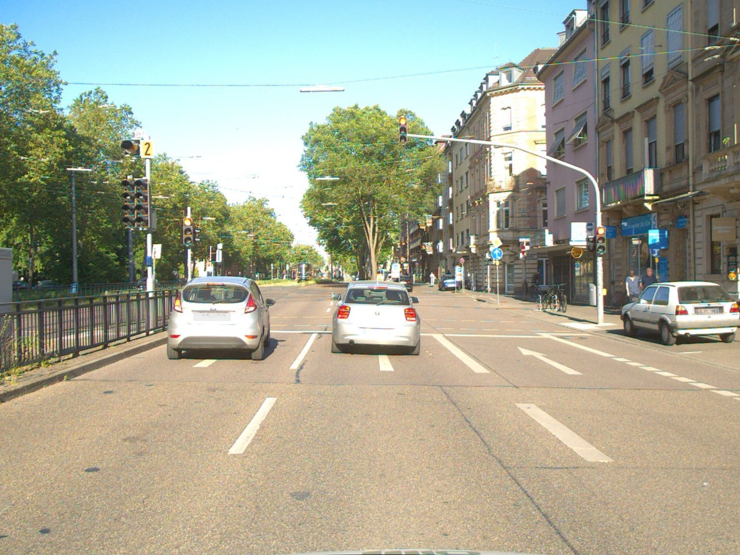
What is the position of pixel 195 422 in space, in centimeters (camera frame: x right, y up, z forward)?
(-182, -144, 781)

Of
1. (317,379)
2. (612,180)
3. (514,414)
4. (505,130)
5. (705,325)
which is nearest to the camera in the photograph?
(514,414)

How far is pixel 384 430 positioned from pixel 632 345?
40.0 feet

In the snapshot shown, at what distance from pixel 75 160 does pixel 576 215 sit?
42.0 meters

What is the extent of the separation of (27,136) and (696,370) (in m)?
49.7

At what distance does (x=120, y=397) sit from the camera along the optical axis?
9.15 meters

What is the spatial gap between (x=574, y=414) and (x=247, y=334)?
627 centimetres

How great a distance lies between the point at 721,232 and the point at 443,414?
679 inches

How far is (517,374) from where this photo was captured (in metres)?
12.2

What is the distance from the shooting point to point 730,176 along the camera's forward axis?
20.7 meters

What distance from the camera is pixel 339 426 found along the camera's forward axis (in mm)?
7683

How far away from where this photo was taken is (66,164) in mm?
61684

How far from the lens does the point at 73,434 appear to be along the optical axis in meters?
7.11

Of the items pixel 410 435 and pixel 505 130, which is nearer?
pixel 410 435

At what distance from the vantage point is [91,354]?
12855 mm

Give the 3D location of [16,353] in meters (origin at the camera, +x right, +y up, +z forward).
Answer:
(-4.81, -0.99, 10.25)

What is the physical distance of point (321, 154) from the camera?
73.8 metres

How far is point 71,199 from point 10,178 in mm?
21534

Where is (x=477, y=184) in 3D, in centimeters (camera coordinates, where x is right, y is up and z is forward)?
(1005, 825, 6936)

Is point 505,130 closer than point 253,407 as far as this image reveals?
No

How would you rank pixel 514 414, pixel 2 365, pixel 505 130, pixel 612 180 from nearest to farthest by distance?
pixel 514 414 → pixel 2 365 → pixel 612 180 → pixel 505 130

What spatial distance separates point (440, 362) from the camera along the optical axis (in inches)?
545

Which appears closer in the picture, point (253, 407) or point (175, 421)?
point (175, 421)
